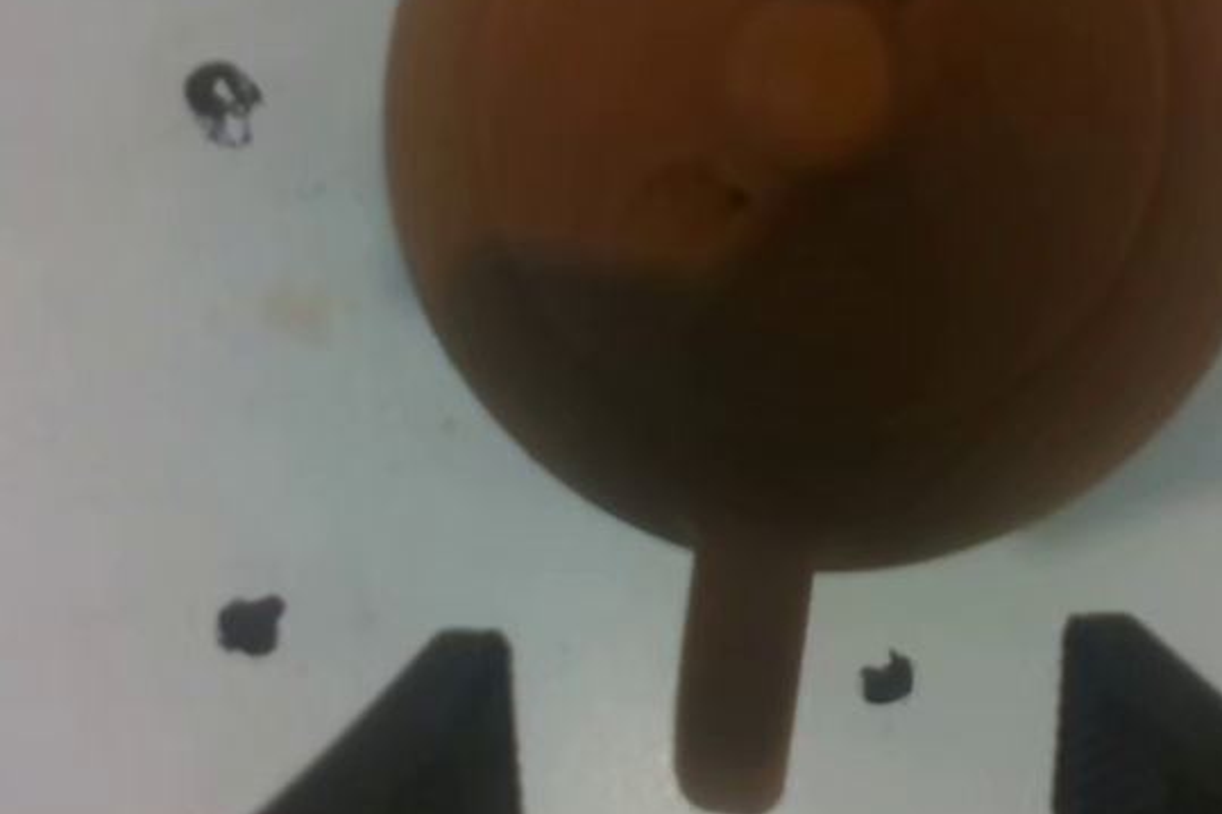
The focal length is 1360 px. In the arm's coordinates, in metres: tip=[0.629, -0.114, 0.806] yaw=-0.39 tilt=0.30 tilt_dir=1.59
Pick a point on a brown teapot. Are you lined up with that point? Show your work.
Brown teapot: pixel (830, 153)
Going straight down, the gripper lands at: (779, 666)
Offset right in the image ~ 0.005 m
Offset up in the image ~ 0.046 m
Image right, in the arm's axes = (cos(yaw), sin(yaw)) = (cos(-0.39), sin(-0.39)) = (0.925, -0.380)
Image up, in the arm's axes = (-sin(yaw), cos(yaw)) = (0.380, 0.925)
Move = offset right * image right + offset up * image up = 0.005 * (0.925, -0.380) + 0.046 * (0.380, 0.925) = (0.022, 0.041) m
Target = tip + move = (0.629, -0.114) + (0.022, 0.041) = (0.651, -0.073) m
Length of the move = sqrt(0.022**2 + 0.041**2) = 0.047 m
Lined up (within 0.02 m)? 0.047 >= 0.02, so no
